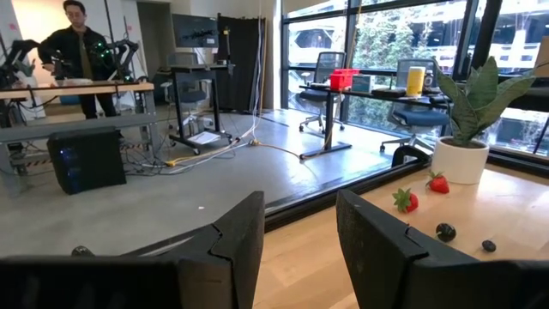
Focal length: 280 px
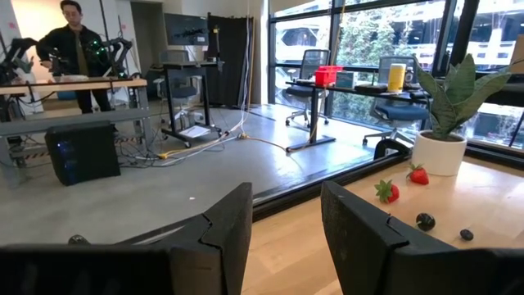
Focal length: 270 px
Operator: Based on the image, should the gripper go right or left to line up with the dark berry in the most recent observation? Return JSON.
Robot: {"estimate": "right"}
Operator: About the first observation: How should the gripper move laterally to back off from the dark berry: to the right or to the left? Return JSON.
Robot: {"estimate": "left"}
